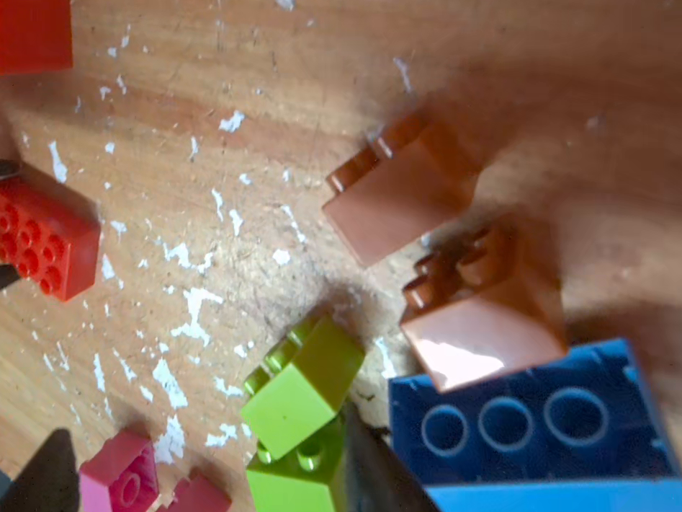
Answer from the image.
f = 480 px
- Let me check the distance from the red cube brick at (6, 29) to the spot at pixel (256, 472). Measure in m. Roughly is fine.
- 0.18 m
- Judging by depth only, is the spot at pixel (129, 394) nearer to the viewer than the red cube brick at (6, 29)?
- no
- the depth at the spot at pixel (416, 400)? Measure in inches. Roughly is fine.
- 7 in
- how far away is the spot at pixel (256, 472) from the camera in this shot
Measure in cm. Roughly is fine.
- 18 cm
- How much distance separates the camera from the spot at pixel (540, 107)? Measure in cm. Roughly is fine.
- 14 cm
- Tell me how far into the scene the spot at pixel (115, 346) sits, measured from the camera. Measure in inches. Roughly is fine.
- 9 in
